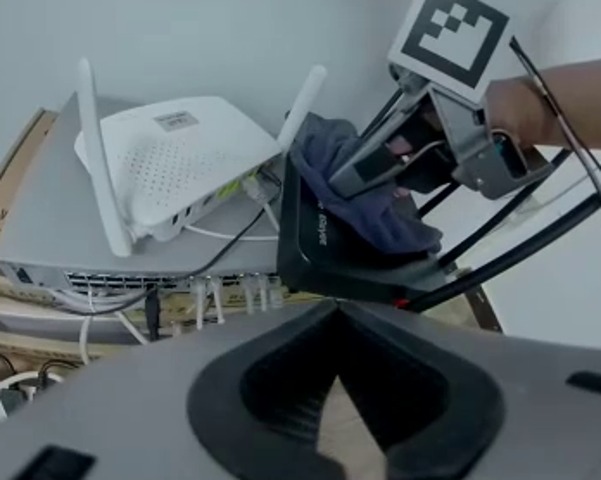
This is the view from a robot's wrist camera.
How much distance separates the camera from the black router?
0.213 meters
Guess how far the spot at x=202, y=26 is from the lens.
0.243 meters
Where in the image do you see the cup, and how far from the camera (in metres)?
No cup in view, so I can't say.
Where in the image do you see a dark blue cloth, and how far from the camera (in metres)?
x=368, y=214, 0.222 meters
